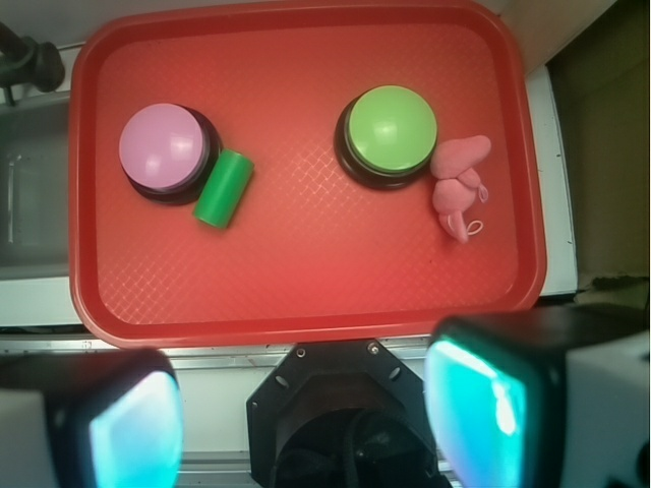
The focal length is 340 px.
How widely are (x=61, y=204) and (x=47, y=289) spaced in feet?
0.265

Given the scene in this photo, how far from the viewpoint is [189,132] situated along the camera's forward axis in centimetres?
26.8

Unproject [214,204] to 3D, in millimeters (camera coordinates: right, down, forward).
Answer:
(-78, -36, 275)

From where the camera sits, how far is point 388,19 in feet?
1.007

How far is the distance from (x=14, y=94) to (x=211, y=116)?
21.8 centimetres

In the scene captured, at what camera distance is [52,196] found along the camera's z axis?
0.305m

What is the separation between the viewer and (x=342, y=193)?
299mm

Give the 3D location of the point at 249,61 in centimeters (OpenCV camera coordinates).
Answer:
(-5.5, -17.4, 30.5)

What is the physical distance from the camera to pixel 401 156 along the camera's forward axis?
0.268 metres

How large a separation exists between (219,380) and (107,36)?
0.338 meters

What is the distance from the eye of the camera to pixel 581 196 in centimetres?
29.6

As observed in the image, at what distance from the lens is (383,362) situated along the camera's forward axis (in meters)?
0.286

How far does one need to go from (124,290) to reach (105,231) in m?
0.056

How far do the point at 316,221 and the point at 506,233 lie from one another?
173 millimetres

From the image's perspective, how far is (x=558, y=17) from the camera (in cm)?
24.7

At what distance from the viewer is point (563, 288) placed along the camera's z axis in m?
0.301

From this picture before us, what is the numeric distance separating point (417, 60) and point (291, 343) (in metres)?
0.283

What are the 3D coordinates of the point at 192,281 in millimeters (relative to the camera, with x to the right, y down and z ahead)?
(-102, 28, 293)
